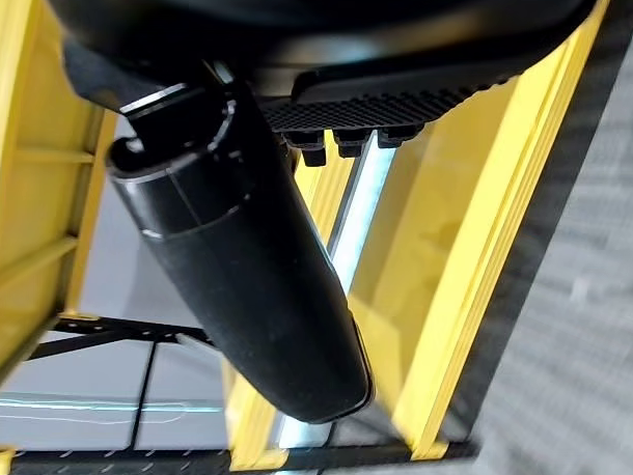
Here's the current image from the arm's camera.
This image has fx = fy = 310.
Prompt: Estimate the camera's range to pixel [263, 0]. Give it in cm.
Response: 4.5 cm.

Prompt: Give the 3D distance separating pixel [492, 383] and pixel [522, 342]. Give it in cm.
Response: 12.1 cm.

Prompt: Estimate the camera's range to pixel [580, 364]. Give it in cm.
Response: 59.1 cm.

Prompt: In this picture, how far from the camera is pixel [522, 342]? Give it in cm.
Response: 69.8 cm.

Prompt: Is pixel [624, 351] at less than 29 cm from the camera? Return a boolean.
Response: False

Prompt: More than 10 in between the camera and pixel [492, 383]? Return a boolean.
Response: True

